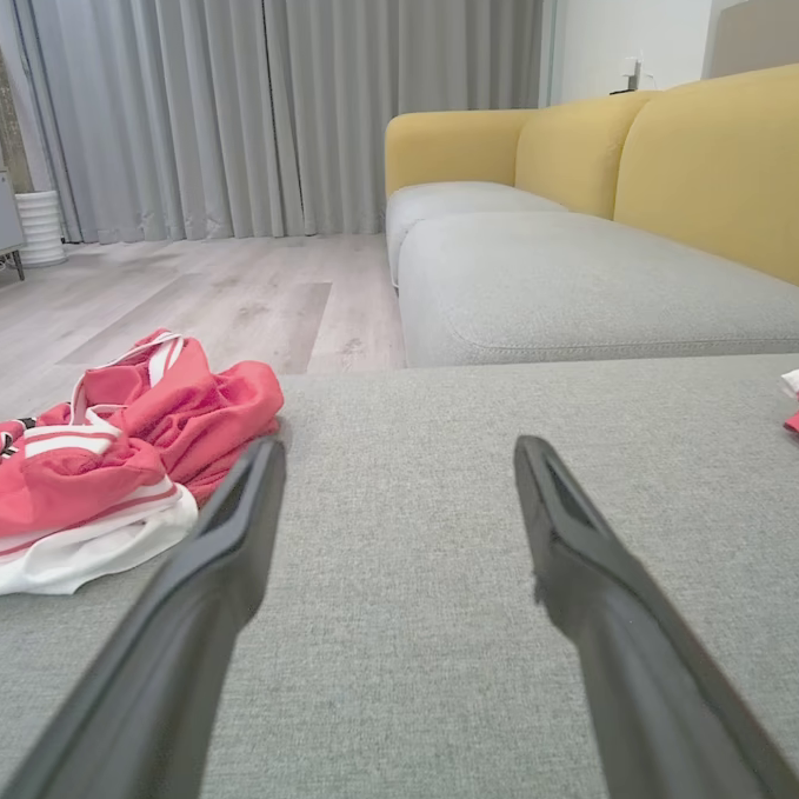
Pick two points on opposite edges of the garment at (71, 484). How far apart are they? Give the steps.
True span ≈ 8.4 cm
Edges: (39, 417), (114, 572)
Apparent span = sqrt((114 - 39)^2 + (572 - 417)^2) = 172 px
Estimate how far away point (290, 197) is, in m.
3.600
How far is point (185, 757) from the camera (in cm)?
6.1
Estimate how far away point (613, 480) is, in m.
0.306
